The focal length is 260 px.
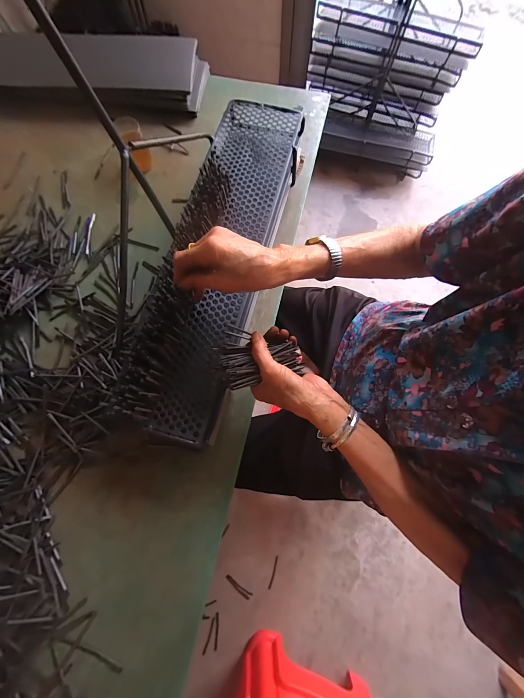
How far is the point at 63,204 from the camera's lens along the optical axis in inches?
21.95

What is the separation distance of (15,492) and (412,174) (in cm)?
175.7

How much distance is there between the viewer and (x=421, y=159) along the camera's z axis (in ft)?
3.94

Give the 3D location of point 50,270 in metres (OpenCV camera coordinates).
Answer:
(-0.396, -0.146, 0.501)

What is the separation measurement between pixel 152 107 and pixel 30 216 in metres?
0.36

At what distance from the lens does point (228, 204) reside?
1.439 ft

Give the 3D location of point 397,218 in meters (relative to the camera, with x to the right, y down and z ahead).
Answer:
(0.660, -0.632, 1.272)

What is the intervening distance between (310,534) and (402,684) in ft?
1.55

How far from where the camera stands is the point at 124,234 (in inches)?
12.70

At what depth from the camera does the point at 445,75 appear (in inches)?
41.97

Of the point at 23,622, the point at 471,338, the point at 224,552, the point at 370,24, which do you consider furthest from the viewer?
the point at 370,24

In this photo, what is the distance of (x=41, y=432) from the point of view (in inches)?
17.01

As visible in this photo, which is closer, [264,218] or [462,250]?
[462,250]

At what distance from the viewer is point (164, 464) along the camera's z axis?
422 millimetres

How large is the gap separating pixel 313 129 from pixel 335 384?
576 millimetres

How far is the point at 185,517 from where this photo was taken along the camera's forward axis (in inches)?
15.69

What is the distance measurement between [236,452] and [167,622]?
9.11 inches

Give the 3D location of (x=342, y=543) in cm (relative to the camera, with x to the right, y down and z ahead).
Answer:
(27.7, 66.7, 90.5)

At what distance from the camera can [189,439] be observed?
0.35 m

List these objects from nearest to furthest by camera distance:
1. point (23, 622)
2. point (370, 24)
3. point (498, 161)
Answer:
point (23, 622), point (370, 24), point (498, 161)

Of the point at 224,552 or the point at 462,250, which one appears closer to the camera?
the point at 462,250

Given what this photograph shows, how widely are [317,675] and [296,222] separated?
1.18 meters

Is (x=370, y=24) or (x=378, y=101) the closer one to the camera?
(x=370, y=24)
